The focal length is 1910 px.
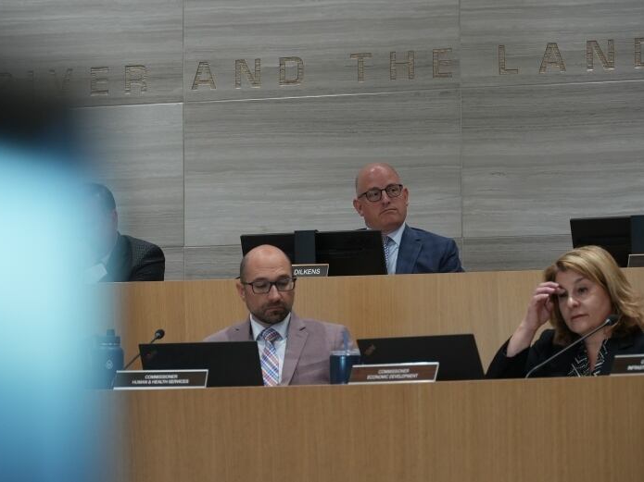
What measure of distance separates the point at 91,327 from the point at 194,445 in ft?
11.4

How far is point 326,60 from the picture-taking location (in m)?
12.0

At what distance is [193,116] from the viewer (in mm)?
12206

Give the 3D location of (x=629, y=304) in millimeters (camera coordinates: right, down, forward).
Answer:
(996, 207, 6186)

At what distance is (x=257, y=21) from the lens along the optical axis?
12182 millimetres

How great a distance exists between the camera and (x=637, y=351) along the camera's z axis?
5.98m

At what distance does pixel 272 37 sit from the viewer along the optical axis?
12.1 meters

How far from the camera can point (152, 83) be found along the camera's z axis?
40.4ft

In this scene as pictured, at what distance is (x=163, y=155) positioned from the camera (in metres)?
12.2

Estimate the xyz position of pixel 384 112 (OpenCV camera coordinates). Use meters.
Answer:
(0.38, -0.80, 11.81)

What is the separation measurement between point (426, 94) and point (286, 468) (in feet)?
24.8

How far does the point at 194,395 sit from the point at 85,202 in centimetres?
347

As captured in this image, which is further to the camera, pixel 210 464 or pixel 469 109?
pixel 469 109

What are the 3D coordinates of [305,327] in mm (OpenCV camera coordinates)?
(-61, 321, 7037)

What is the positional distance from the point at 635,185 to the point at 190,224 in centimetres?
279

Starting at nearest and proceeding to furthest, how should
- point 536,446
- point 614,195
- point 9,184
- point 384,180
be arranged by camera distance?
point 9,184 < point 536,446 < point 384,180 < point 614,195

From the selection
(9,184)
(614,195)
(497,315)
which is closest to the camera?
(9,184)

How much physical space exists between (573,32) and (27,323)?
1084 cm

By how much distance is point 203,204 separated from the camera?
1209cm

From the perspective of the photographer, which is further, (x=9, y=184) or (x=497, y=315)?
(x=497, y=315)

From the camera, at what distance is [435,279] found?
7.74 meters

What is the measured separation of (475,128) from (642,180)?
41.6 inches

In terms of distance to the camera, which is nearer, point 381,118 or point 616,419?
point 616,419
